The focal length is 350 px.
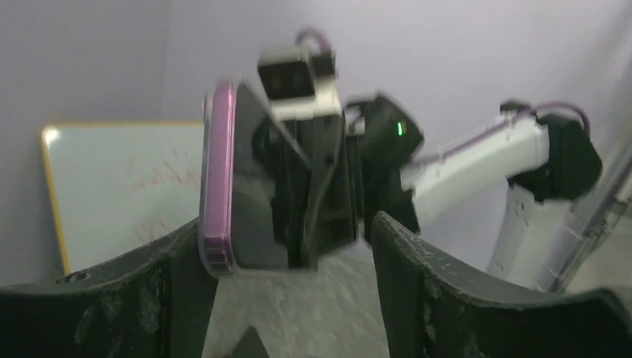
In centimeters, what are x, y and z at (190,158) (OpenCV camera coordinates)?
(-24.4, -4.0, 67.8)

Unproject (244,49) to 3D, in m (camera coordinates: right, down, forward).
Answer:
(-0.156, -0.282, 0.757)

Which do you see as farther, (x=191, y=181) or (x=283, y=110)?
(x=191, y=181)

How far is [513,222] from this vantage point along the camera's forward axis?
487mm

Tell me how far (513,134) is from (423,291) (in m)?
0.386

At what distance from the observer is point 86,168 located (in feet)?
1.791

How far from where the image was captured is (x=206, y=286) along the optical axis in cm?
11.5

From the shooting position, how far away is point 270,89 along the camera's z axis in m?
0.283

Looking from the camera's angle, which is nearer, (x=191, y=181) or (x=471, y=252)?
(x=191, y=181)

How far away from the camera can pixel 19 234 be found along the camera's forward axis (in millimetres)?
516

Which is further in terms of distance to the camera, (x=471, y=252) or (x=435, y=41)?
(x=471, y=252)

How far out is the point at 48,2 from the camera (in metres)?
0.472

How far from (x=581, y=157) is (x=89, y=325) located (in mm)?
496

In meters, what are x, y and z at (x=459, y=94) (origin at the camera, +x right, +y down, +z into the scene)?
(0.305, -0.180, 0.748)

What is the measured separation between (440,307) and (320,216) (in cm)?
16.7

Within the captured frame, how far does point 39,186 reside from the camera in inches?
20.88

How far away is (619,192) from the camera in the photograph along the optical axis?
2.417ft

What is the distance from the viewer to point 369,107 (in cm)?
34.5

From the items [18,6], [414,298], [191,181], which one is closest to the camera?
[414,298]

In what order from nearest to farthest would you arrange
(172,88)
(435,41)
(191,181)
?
1. (191,181)
2. (435,41)
3. (172,88)

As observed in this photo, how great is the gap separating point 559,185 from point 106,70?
0.718 metres

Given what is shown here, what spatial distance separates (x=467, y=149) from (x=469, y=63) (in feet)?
1.352

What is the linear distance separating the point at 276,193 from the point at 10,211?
0.529m
